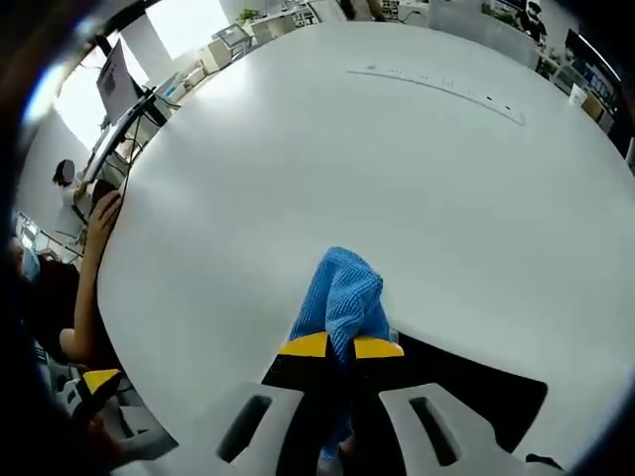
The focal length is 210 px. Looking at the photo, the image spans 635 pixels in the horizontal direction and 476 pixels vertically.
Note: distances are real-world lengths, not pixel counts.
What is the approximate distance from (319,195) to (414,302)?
0.117 meters

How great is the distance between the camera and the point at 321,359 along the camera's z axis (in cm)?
7.8

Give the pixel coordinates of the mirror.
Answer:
[466,387]

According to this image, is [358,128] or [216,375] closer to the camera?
[216,375]

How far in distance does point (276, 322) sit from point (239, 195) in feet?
0.423

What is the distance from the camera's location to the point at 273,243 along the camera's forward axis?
170 mm

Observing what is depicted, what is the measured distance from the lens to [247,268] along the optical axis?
6.54 inches

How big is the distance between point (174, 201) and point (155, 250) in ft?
0.226

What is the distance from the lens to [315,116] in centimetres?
22.2

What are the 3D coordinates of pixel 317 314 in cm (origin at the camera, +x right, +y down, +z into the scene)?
(-0.6, 4.1, 11.1)

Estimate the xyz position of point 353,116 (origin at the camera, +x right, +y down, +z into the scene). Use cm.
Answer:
(3.0, -14.6, 21.2)

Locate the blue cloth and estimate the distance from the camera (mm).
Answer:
[342,297], 97 mm

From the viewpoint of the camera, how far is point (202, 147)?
9.82 inches

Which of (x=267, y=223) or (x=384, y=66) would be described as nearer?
(x=267, y=223)

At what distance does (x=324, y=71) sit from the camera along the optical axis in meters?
0.272

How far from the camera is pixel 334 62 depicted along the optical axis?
285 millimetres

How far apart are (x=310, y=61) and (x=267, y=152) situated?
0.279 metres

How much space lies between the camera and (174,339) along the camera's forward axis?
15.2cm

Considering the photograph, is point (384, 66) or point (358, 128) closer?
point (358, 128)
